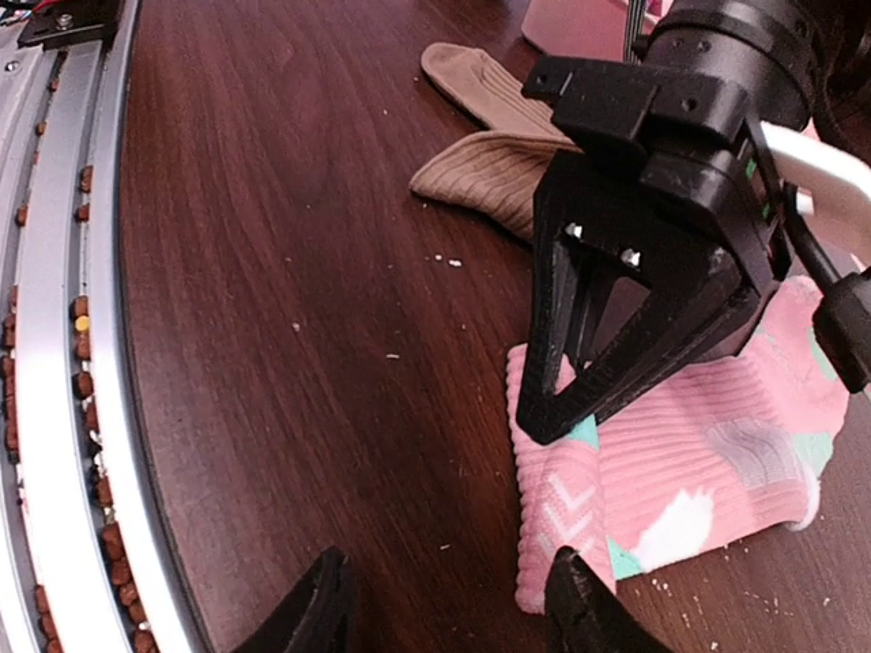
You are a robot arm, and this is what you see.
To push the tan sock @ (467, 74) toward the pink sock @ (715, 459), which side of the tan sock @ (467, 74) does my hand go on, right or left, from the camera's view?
Left
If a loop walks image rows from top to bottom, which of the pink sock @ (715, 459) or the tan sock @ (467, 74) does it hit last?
The pink sock
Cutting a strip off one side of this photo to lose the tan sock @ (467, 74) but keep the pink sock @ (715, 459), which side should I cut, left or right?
Left
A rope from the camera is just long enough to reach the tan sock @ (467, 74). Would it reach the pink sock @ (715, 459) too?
Yes
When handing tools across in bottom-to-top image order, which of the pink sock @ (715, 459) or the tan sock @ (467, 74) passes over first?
The pink sock
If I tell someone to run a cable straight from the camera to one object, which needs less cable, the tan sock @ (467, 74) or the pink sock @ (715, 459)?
The pink sock
